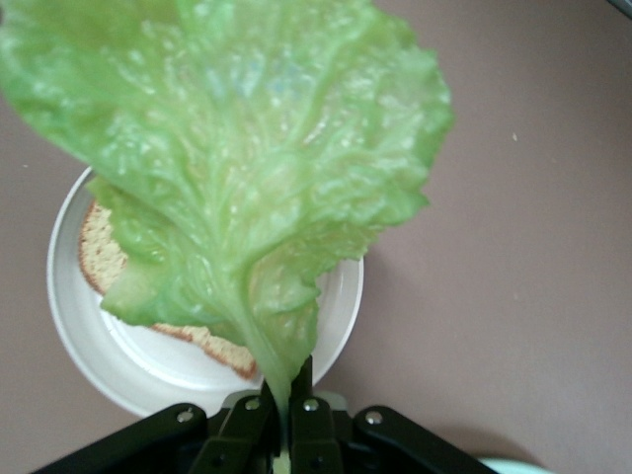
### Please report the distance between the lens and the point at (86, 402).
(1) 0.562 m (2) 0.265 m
(2)

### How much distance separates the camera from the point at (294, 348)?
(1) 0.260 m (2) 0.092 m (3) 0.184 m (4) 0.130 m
(4)

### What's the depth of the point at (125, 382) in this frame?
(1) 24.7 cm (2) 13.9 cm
(1)

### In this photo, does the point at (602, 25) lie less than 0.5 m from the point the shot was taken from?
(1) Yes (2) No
(1)

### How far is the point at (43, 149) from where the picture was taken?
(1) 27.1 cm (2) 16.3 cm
(1)

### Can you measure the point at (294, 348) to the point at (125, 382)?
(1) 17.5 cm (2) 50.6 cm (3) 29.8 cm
(1)

